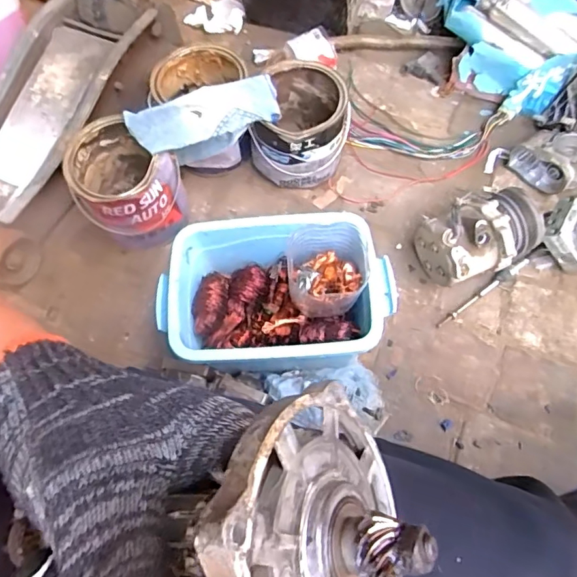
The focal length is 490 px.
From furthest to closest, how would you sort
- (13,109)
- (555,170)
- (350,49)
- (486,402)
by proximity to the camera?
(350,49), (13,109), (555,170), (486,402)

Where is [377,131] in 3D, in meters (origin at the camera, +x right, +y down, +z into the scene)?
(0.165, -0.290, 0.908)

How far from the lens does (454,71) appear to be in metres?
0.883

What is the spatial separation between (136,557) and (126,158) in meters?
0.837

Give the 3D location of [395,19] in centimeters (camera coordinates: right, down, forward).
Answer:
(23.0, -57.5, 105.3)

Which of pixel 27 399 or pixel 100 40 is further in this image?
pixel 100 40

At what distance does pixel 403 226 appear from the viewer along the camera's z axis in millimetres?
815

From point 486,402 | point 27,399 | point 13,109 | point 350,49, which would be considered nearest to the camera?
point 27,399

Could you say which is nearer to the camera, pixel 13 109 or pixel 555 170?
pixel 555 170

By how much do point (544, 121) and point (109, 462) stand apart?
0.914 metres

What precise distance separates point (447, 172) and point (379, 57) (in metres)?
0.299

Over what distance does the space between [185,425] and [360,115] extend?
0.872 meters

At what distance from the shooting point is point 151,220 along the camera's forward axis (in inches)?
30.59

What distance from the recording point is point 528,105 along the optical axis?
84.3 cm

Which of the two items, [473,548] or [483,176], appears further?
[483,176]

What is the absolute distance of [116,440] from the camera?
14.8 cm

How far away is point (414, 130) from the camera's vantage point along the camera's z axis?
35.21 inches

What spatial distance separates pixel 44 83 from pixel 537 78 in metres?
0.858

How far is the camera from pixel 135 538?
0.125 meters

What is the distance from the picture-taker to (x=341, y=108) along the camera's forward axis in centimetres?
75.3

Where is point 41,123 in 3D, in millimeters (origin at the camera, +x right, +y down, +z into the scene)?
(-438, -292, 872)

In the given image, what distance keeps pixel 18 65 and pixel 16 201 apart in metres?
0.281

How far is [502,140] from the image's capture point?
33.80 inches
